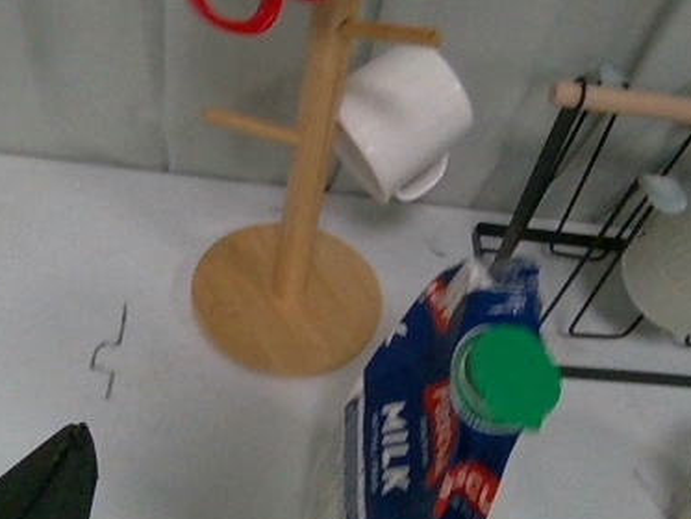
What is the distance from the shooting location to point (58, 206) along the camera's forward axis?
0.52 m

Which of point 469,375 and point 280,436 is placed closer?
point 469,375

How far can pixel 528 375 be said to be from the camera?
221mm

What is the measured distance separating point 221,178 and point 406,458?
33.3cm

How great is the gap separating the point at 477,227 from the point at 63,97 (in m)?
0.31

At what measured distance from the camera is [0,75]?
1.557 ft

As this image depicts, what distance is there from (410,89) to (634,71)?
0.543ft

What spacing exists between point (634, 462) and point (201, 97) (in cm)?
35.7

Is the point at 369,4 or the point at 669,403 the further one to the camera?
the point at 669,403

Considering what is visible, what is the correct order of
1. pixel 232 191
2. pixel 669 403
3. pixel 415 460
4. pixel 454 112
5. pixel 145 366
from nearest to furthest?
pixel 415 460 → pixel 454 112 → pixel 145 366 → pixel 669 403 → pixel 232 191

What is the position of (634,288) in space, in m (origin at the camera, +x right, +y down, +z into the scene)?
(0.173, 0.017, 0.450)

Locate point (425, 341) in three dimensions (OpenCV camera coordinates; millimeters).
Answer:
(33, 34, 308)

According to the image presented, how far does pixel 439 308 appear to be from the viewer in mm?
298

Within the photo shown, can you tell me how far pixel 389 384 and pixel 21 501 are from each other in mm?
245

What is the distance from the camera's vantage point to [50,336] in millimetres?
451

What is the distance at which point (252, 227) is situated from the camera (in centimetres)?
52.2

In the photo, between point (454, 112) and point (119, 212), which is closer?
point (454, 112)

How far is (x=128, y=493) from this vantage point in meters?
0.39

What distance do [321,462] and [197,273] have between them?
6.85 inches

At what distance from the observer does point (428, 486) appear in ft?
0.90

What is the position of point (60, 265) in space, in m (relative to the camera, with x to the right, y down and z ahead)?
(-0.192, 0.004, 0.489)

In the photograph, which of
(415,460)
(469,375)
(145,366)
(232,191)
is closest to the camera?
(469,375)

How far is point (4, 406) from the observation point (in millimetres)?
414
